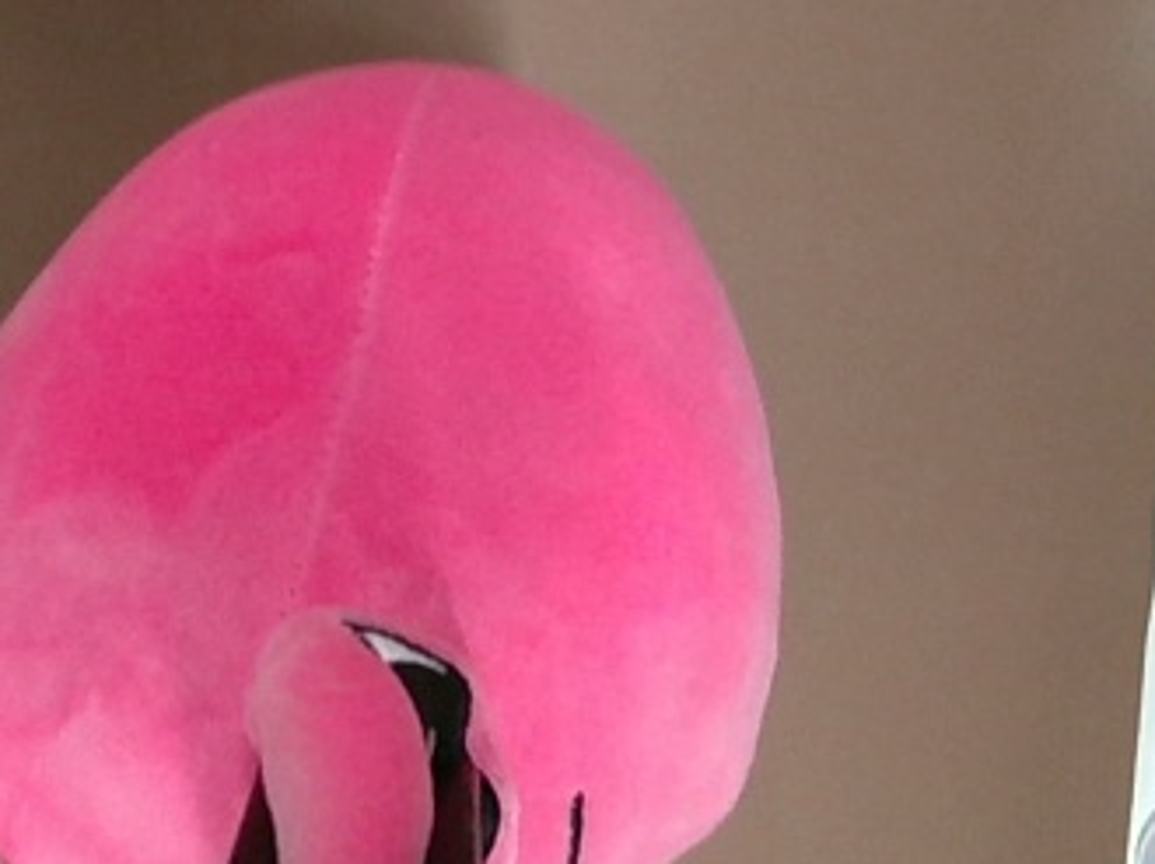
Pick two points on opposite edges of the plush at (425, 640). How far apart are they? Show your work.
Real size ~ 12.8 cm
Edge pixels: (3, 324), (695, 842)
Size in pixels = sqrt((695 - 3)**2 + (842 - 324)**2) = 864 px
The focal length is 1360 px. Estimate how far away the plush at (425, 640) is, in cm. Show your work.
Distance = focal length * real size / size in pixels = 1360 * 12.8 / 864 = 20.1 cm
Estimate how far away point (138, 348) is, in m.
0.197
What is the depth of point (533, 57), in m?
0.398
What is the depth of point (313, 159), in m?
0.216
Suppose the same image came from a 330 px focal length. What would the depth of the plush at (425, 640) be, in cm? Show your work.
Distance = focal length * real size / size in pixels = 330 * 12.8 / 864 = 4.9 cm
